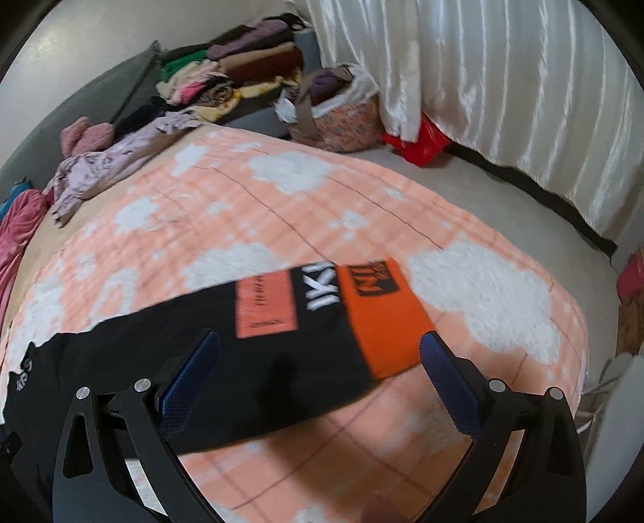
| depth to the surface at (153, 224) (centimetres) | 28.4 |
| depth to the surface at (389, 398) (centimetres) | 12.8 |
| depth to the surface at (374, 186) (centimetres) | 25.2 |
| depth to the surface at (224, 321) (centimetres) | 16.8 |
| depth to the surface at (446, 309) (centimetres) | 15.8 |
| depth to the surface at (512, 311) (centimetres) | 14.3 |
